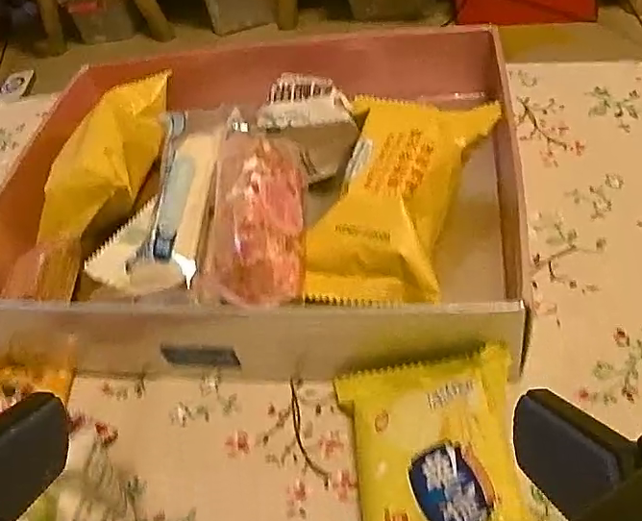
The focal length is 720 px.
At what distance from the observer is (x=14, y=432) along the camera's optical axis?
0.10m

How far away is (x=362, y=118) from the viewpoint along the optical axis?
1.104 ft

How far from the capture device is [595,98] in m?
0.39

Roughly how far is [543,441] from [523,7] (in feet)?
3.45

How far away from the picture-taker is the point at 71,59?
4.063 ft

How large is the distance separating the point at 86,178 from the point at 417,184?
0.16 meters

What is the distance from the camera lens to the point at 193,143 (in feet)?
1.09

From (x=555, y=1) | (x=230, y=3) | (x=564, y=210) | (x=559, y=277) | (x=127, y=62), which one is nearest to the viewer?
(x=559, y=277)

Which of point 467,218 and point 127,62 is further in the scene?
point 127,62

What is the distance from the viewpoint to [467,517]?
0.21 m

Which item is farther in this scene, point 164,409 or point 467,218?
point 467,218

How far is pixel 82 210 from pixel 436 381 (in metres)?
0.19

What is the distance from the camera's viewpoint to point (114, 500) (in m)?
0.23

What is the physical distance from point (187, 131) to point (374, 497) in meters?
0.20

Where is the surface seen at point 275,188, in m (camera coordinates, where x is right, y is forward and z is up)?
(-0.019, 0.298, 0.030)

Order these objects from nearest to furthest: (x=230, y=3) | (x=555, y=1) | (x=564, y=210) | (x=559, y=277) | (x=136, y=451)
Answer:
(x=136, y=451) → (x=559, y=277) → (x=564, y=210) → (x=555, y=1) → (x=230, y=3)

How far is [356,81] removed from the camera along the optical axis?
1.326 feet

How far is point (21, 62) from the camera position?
49.90 inches

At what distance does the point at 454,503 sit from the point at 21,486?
0.15m

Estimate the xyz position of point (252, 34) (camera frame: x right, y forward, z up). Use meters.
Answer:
(-0.116, 1.178, 0.386)

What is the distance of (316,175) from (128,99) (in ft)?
0.39

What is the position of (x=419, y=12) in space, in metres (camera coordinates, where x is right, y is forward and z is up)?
(0.164, 1.117, 0.404)

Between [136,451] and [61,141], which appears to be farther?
[61,141]
